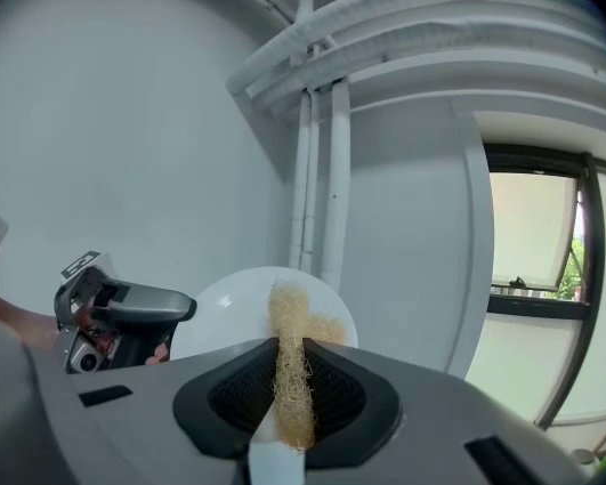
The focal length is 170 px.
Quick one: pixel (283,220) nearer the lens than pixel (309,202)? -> No.
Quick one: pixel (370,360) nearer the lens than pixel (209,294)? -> Yes.
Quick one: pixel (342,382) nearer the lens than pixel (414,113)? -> Yes.
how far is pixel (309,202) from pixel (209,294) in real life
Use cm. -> Roughly 66.9 centimetres.
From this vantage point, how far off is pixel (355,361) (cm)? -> Roughly 6.9 centimetres.
